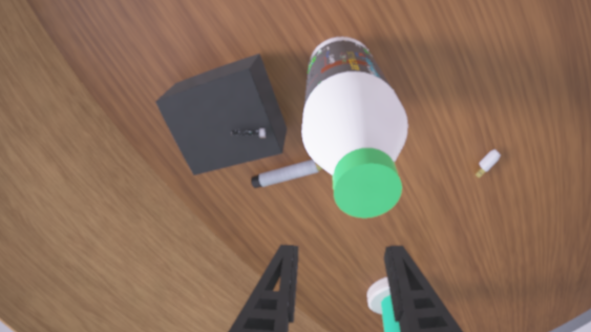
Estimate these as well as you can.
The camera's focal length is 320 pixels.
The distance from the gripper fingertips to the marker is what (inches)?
9.1
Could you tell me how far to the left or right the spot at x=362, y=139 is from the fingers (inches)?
right by 0.4
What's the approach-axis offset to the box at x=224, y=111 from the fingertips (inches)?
6.4
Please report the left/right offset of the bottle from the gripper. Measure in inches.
right by 0.3
